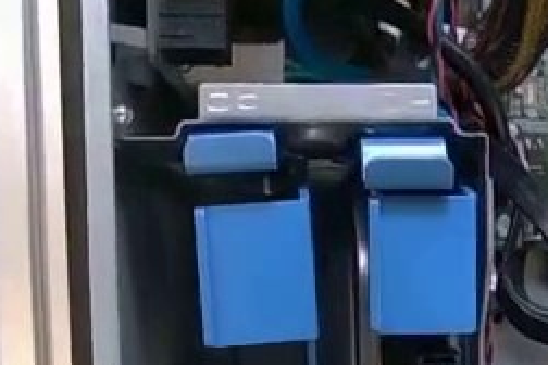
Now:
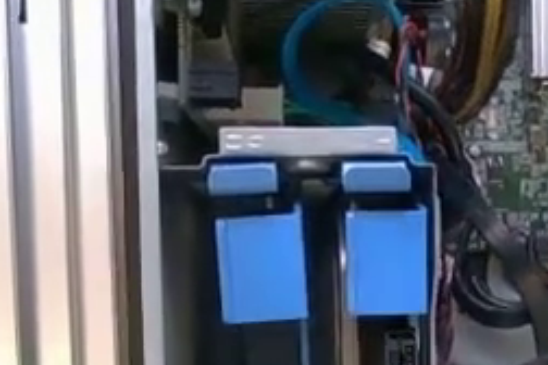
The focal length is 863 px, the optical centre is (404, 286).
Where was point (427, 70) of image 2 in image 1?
[460, 29]
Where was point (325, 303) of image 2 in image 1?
[338, 317]
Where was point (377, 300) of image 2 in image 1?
[408, 314]
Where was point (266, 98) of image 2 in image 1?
[262, 58]
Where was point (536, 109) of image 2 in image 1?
out of view
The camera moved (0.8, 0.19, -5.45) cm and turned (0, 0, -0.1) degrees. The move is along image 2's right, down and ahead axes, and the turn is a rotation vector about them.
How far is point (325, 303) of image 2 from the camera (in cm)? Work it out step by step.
Same point in image 1: (338, 317)
Lens distortion: small
With the camera's turn undone = (338, 317) rotated by (0, 0, 0.1) degrees = (338, 317)
Parallax in y = 317 - 303 = 14 px
Pixels from centre = 317 - 286 = 31 px
Depth = (focal length * move down - pixels from centre * move ahead) / parallax = (863 * 0.19 - 31 * (-5.45)) / 14 = (163.97 - (-168.95)) / 14 = 332.92 / 14 = 23.8 cm
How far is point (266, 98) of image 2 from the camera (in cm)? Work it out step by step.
Same point in image 1: (262, 58)
Lens distortion: small
With the camera's turn undone = (262, 58) rotated by (0, 0, 0.1) degrees = (262, 58)
Parallax in y = 58 - 98 = -40 px
Pixels from centre = 58 - 286 = -228 px
Depth = (focal length * move down - pixels from centre * move ahead) / parallax = (863 * 0.19 - (-228) * (-5.45)) / (-40) = (163.97 - 1242.6) / (-40) = -1078.63 / (-40) = 27.0 cm
